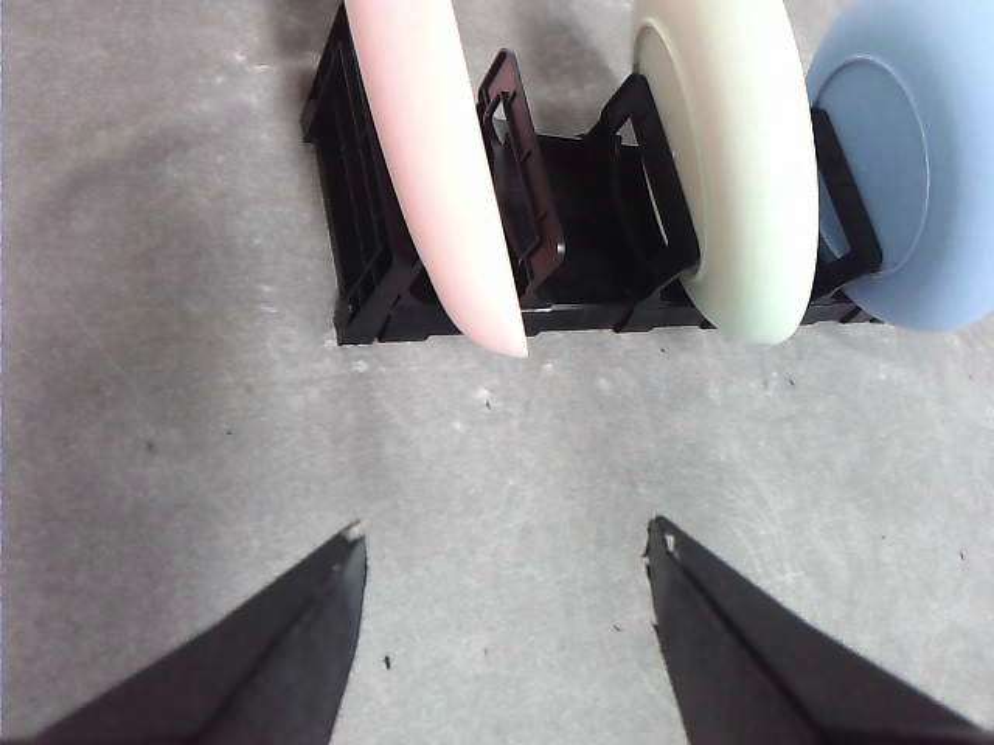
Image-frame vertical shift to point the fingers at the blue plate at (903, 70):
Up.
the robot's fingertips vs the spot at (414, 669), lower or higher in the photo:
Higher.
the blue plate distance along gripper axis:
266 mm.
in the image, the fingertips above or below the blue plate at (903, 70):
Below.
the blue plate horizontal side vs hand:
Right.
